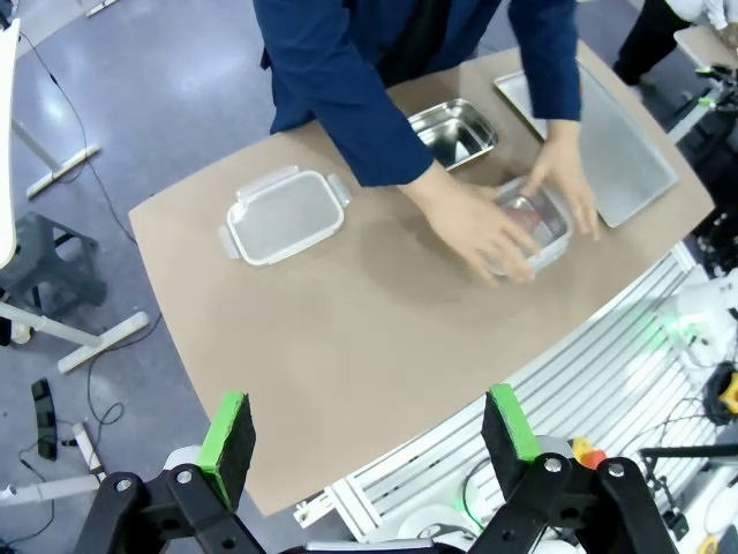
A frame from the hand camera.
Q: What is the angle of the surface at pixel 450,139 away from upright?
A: 86°
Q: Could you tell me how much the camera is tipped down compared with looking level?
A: 72°
